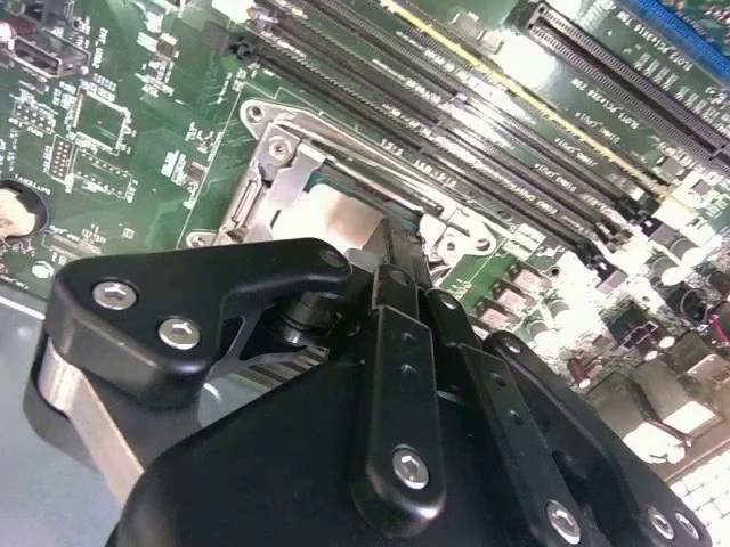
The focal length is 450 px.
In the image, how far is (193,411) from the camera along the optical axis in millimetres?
71

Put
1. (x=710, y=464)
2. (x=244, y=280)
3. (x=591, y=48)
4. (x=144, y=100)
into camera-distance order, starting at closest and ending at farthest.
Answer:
1. (x=244, y=280)
2. (x=591, y=48)
3. (x=144, y=100)
4. (x=710, y=464)

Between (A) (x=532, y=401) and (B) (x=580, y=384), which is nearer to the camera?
(A) (x=532, y=401)

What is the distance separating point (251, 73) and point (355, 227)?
0.06 m

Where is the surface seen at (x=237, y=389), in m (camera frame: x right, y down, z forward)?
(-0.059, 0.056, 0.213)

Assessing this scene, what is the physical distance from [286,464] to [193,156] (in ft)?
0.43

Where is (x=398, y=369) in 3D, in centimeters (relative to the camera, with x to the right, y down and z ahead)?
(0.6, 1.8, 8.2)

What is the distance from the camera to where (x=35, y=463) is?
24.0 cm

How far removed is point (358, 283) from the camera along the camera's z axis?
0.12 metres

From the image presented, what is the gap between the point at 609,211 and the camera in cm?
16.0

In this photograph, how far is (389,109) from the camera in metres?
0.15

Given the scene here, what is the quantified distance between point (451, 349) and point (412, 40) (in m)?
0.10

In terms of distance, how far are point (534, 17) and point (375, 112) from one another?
53mm

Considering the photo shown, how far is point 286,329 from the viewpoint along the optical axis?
10.7cm

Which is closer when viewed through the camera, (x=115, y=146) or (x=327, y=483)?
(x=327, y=483)

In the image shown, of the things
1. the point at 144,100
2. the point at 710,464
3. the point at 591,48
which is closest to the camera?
the point at 591,48

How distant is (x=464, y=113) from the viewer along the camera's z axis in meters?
0.15

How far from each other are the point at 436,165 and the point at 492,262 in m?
0.05

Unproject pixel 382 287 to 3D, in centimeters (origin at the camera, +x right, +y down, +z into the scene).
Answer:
(0.5, 0.4, 11.4)

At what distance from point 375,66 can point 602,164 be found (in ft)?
0.28

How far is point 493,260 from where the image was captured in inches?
6.98

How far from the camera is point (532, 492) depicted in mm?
67

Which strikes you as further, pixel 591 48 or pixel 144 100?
pixel 144 100
